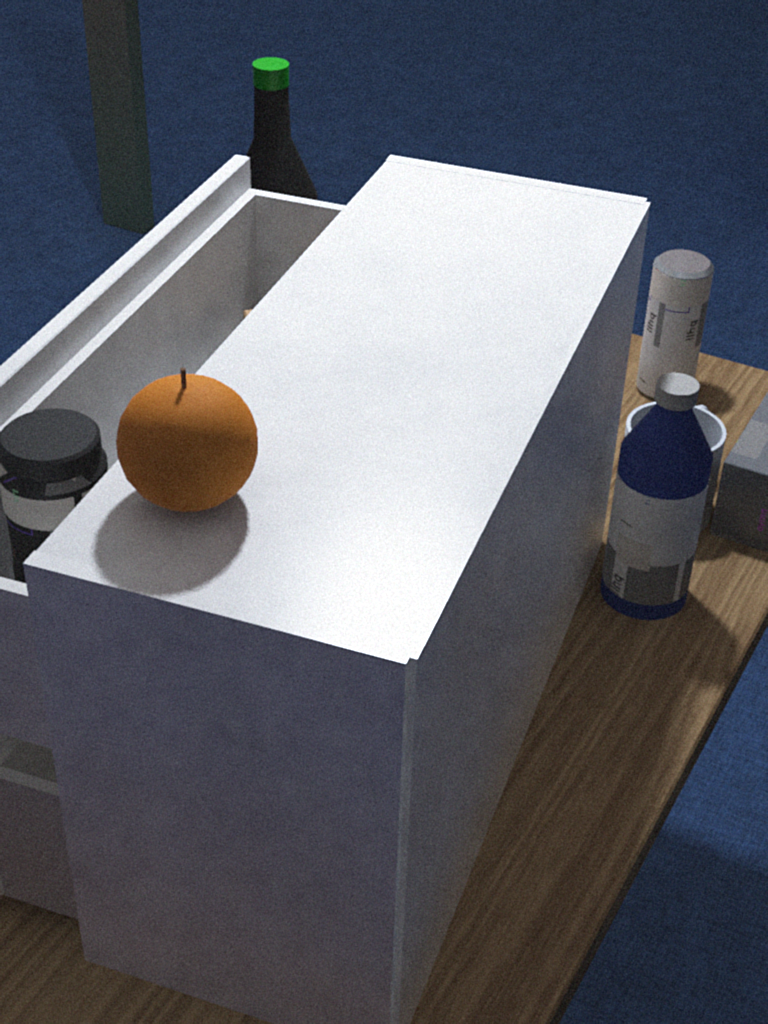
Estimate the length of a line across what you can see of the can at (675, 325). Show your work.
Physical size ≈ 5.2 cm
Endpoints: (645, 320), (702, 330)
Apparent size = √((702 - 645)² + (330 - 320)²) = 58 px
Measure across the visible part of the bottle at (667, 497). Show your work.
Physical size ≈ 6.5 cm
Endpoints: (614, 488), (704, 504)
Apparent size = √((704 - 614)² + (504 - 488)²) = 91 px
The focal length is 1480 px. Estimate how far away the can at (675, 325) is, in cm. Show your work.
Distance from the camera = focal length · physical size / apparent size = 1480 · 5.2 / 58 = 132.7 cm
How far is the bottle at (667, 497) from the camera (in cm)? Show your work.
Distance from the camera = focal length · physical size / apparent size = 1480 · 6.5 / 91 = 105.7 cm
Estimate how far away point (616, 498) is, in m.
1.095
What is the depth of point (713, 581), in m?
1.170
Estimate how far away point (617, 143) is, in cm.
372.5
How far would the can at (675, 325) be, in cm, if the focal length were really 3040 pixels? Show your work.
Distance from the camera = focal length · physical size / apparent size = 3040 · 5.2 / 58 = 272.6 cm
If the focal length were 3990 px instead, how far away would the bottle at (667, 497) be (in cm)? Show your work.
Distance from the camera = focal length · physical size / apparent size = 3990 · 6.5 / 91 = 285.0 cm
